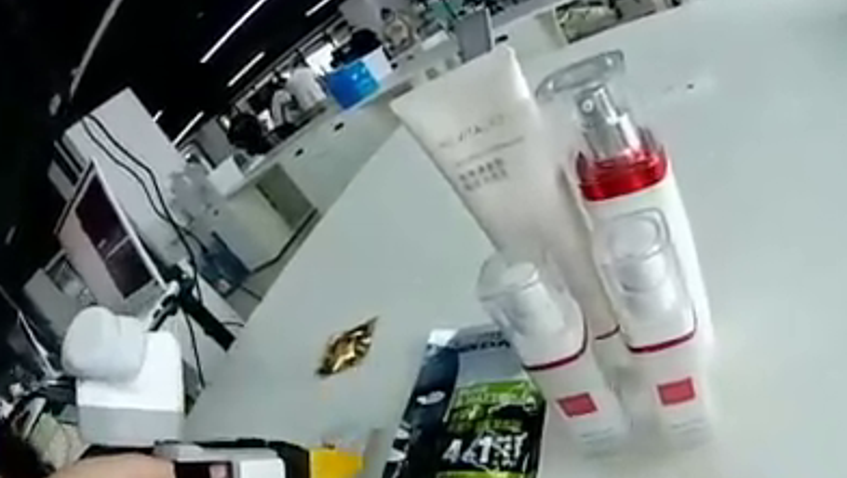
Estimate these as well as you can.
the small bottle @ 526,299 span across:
1 in
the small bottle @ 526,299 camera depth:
6 in
